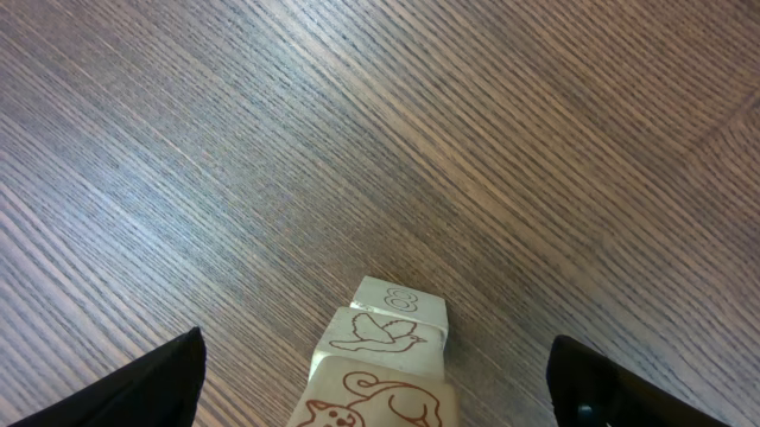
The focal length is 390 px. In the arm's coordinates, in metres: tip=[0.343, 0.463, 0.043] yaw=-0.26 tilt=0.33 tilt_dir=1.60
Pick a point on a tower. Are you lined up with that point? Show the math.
Tower: pixel (382, 354)
Spot straight below the gripper: (375, 353)
Offset right in the picture ≈ 0.002 m
Offset up in the picture ≈ 0.003 m
Picture right, in the arm's axes = (cos(yaw), sin(yaw)) = (cos(-0.26), sin(-0.26)) = (0.966, -0.257)
Picture up, in the arm's axes = (-sin(yaw), cos(yaw)) = (0.257, 0.966)
Move = offset right × picture right + offset up × picture up = 0.002 × (0.966, -0.257) + 0.003 × (0.257, 0.966) = (0.003, 0.002) m
New position = tip + move = (0.343, 0.463) + (0.003, 0.002) = (0.346, 0.465) m
Length of the move = √(0.003² + 0.002²) = 0.004 m
Lined up (within 0.02 m)? 0.004 < 0.02, so yes
